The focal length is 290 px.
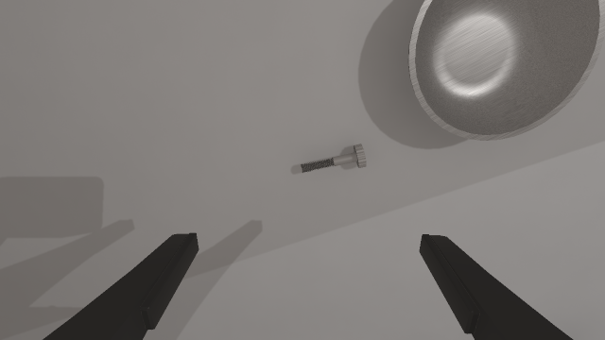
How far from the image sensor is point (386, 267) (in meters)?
0.213

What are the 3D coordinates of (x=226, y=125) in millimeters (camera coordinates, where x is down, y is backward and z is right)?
(-28, -181, -47)

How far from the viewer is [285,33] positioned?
0.537 feet

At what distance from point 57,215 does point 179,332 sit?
0.415 ft

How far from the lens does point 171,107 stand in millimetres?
178

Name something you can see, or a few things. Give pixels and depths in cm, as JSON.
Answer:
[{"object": "bowl", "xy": [502, 61], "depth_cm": 16.3}, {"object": "bolt", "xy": [339, 160], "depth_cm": 17.7}]

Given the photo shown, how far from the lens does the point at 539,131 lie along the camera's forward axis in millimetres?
180

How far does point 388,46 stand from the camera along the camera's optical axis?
16.5 cm

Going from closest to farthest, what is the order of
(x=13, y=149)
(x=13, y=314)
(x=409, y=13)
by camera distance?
(x=409, y=13)
(x=13, y=149)
(x=13, y=314)

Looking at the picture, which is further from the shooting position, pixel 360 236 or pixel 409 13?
pixel 360 236

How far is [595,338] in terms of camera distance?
0.763ft

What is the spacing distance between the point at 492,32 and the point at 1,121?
29.4 cm

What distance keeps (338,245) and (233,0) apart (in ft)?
0.544

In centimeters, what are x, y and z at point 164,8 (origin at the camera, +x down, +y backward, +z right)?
(-8.9, -16.0, -7.6)

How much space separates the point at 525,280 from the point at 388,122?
0.162 meters

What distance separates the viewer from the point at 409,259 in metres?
0.211

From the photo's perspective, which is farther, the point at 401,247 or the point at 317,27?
the point at 401,247

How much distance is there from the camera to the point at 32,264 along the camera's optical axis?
21.6 centimetres
